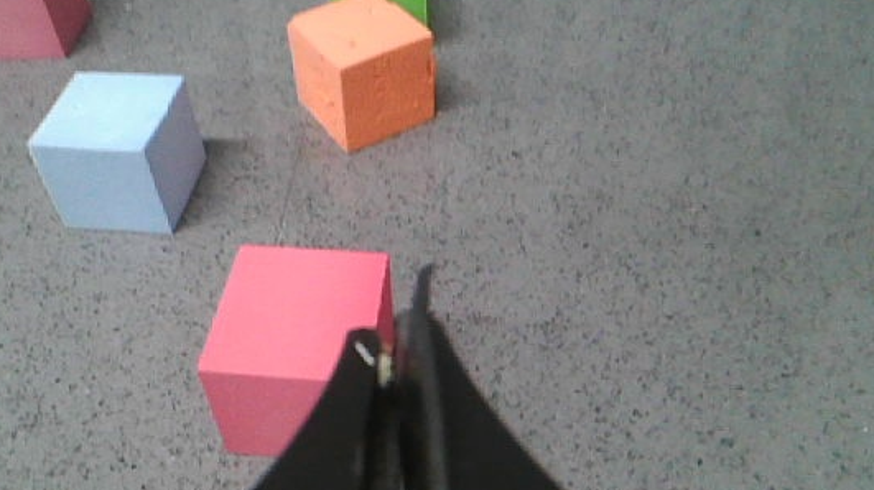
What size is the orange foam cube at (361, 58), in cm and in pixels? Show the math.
Real size ≈ 8.3 cm
Endpoints: (341, 0), (390, 136)
Apparent size = sqrt((390 - 341)^2 + (136 - 0)^2) = 145 px
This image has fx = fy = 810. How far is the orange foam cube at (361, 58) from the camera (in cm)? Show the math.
Distance from the camera = focal length * real size / apparent size = 810 * 8.3 / 145 = 46.4 cm
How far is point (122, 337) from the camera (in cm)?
37.4
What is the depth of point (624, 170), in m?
0.438
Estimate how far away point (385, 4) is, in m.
0.464
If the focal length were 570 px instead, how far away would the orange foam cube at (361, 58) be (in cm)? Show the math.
Distance from the camera = focal length * real size / apparent size = 570 * 8.3 / 145 = 32.6 cm
